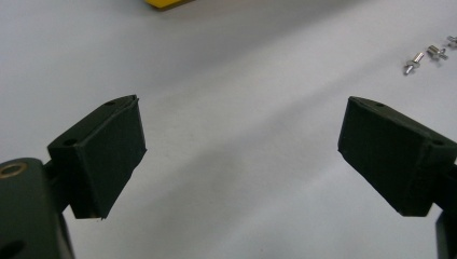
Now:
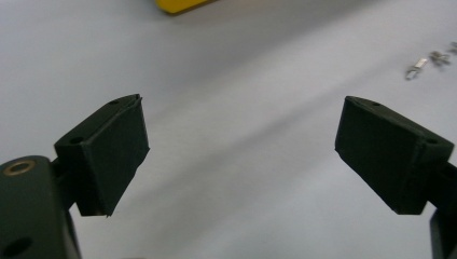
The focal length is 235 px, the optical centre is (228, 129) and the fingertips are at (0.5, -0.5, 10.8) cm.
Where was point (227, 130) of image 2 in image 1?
[220, 128]
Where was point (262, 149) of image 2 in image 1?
[257, 148]
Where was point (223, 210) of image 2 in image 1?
[218, 214]
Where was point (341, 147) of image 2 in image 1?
[344, 148]
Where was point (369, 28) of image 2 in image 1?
[364, 23]
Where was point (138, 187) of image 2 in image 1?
[131, 188]
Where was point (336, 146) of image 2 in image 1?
[339, 147]
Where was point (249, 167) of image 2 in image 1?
[243, 168]
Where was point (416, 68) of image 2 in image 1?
[413, 63]
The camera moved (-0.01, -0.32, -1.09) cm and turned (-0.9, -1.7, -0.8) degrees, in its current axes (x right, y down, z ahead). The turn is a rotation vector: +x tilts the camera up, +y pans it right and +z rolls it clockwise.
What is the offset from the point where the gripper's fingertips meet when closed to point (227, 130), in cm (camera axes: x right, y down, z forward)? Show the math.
Same point in image 1: (220, 128)
Lens distortion: small
With the camera's turn undone = (220, 128) rotated by (0.9, 1.7, 0.8) degrees = (227, 124)
Shift in y = 124 - 130 = -6 px, too small to triangulate
Depth by eye ≈ 17.2 cm
Right of the camera = (x - centre x) × depth / focal length = (227 - 228) × 17.2 / 235 = -0.1 cm
Down from the camera = (y - centre y) × depth / focal length = (130 - 129) × 17.2 / 235 = 0.1 cm
From the fingertips = (right, down, depth) - fingertips = (-0.1, 0.1, 17.2) - (0.5, -0.5, 10.8) = (-0.6, 0.6, 6.4) cm
Between the fingers? no
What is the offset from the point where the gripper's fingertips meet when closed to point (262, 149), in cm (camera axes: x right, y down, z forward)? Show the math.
Same point in image 1: (257, 148)
Lens distortion: small
With the camera's turn undone = (257, 148) rotated by (0.9, 1.7, 0.8) degrees = (264, 145)
Shift in y = 145 - 149 = -4 px, too small to triangulate
Depth by eye ≈ 16.5 cm
Right of the camera = (x - centre x) × depth / focal length = (262 - 228) × 16.5 / 235 = 2.4 cm
Down from the camera = (y - centre y) × depth / focal length = (149 - 129) × 16.5 / 235 = 1.4 cm
From the fingertips = (right, down, depth) - fingertips = (2.4, 1.4, 16.5) - (0.5, -0.5, 10.8) = (1.9, 1.9, 5.7) cm
Between the fingers? no
